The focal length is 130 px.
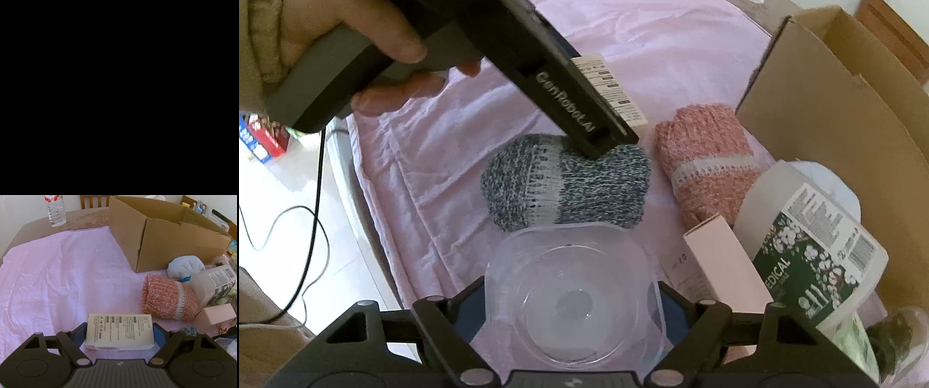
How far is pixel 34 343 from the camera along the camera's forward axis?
0.230 ft

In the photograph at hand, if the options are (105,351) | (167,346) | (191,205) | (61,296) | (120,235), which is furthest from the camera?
(191,205)

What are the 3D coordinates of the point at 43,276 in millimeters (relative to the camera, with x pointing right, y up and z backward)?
(-136, 27, -196)

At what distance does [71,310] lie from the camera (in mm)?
162

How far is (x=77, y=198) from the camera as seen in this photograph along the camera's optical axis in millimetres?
882

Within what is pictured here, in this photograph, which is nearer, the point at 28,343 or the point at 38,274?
the point at 28,343

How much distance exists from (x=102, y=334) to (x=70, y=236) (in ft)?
0.906

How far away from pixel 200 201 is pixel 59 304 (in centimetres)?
66.0

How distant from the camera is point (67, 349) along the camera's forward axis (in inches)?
2.67

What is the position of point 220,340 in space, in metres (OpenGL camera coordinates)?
(0.131, -0.062, -0.112)

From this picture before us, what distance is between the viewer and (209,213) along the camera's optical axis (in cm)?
36.5

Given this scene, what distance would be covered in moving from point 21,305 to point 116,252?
206mm

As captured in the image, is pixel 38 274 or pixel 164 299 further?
pixel 38 274

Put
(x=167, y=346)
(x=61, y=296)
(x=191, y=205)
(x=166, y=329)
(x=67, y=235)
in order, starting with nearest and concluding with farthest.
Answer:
(x=167, y=346), (x=166, y=329), (x=61, y=296), (x=67, y=235), (x=191, y=205)

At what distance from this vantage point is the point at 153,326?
0.406ft

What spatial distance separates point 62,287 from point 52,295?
2.1 cm

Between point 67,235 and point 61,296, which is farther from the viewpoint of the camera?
point 67,235

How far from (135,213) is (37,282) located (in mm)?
199

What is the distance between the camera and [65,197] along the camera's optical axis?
0.828 meters

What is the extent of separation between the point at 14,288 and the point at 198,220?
51.9 cm

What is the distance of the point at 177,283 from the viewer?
168mm

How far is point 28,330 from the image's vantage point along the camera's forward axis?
0.134 metres

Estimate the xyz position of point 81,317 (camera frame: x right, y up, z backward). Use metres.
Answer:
(-0.048, -0.034, -0.157)
